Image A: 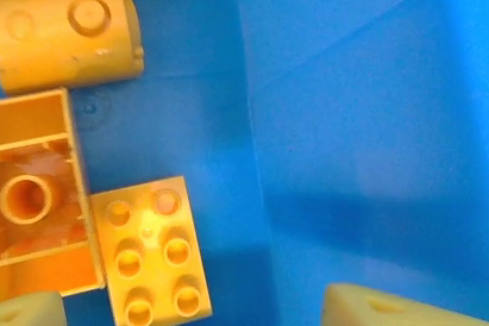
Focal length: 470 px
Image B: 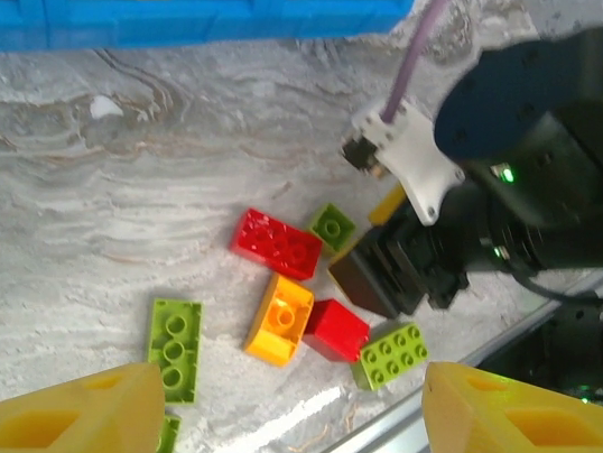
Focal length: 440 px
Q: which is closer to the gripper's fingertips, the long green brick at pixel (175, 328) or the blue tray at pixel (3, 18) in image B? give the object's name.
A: the long green brick
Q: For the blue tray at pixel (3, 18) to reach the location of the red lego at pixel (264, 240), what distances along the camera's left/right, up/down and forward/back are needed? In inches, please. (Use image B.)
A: 5.8 in right; 5.1 in down; 2.9 in forward
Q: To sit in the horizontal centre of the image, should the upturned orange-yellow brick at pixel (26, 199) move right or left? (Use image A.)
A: right
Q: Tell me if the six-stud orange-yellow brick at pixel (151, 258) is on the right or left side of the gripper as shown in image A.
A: left
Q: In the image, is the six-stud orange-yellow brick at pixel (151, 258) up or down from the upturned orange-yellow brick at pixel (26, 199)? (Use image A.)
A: down
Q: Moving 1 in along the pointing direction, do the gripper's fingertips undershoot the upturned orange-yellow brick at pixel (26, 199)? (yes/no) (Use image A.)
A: yes
